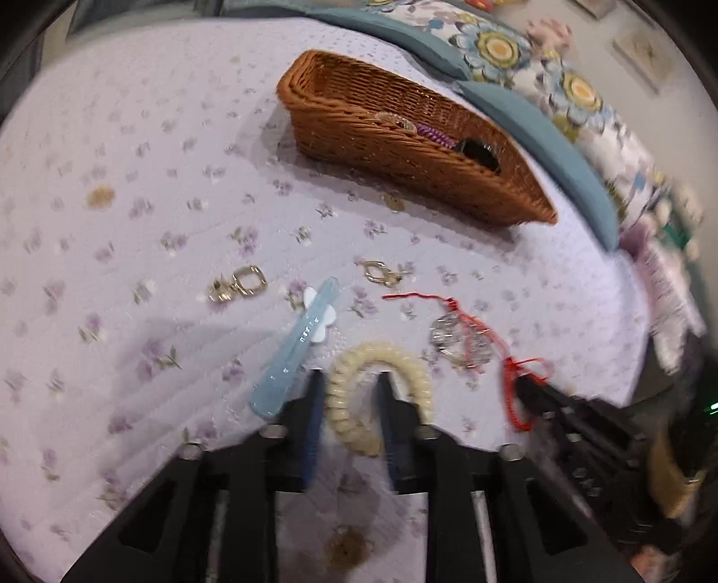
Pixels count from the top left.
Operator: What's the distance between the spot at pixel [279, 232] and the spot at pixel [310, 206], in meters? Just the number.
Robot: 0.034
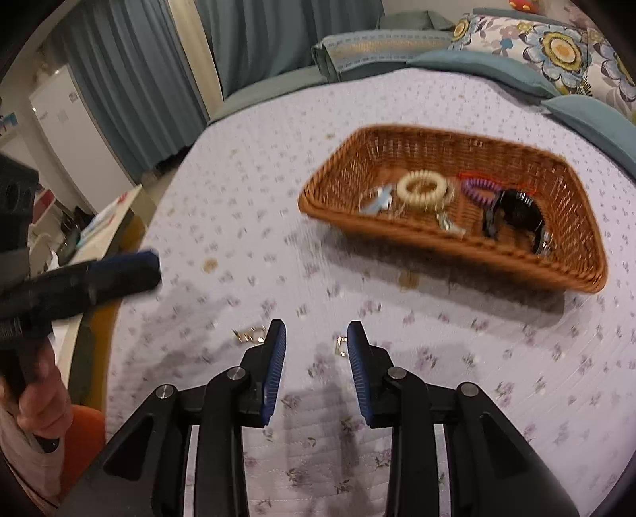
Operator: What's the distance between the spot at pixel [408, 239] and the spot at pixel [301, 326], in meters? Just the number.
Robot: 0.109
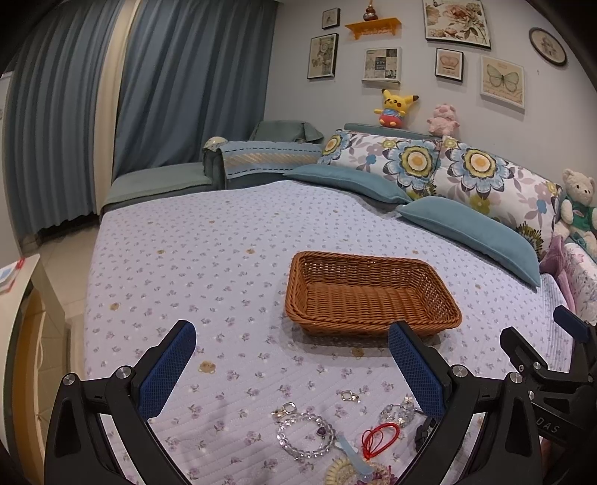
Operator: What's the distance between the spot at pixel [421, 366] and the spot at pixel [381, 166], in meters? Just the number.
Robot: 1.137
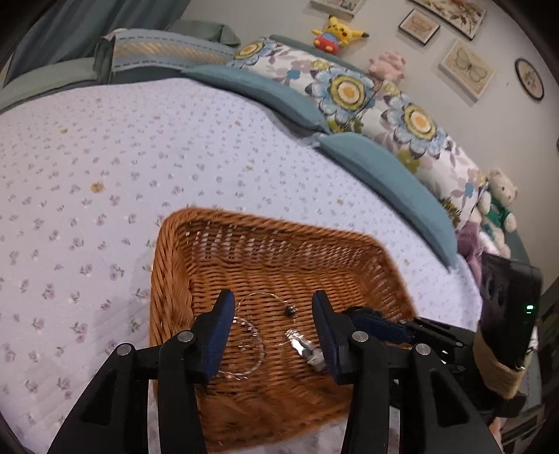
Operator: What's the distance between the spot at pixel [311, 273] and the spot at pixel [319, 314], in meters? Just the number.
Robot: 0.174
